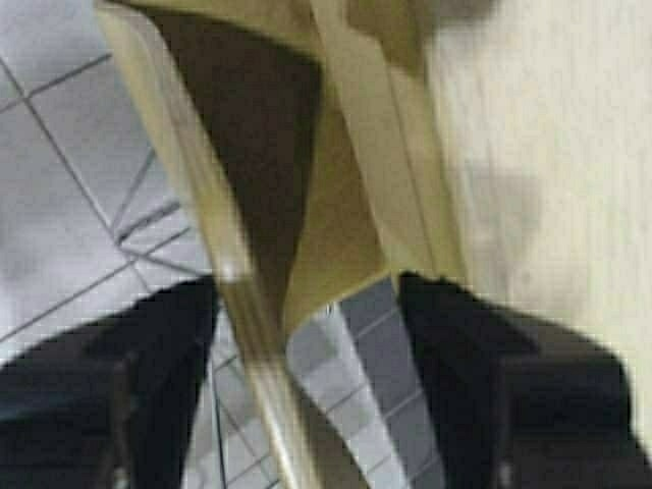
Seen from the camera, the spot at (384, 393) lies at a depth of 1402 mm.
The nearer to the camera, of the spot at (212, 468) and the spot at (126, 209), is the spot at (126, 209).
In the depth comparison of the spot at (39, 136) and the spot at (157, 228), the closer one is the spot at (39, 136).
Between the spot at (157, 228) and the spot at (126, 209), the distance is 55 mm.
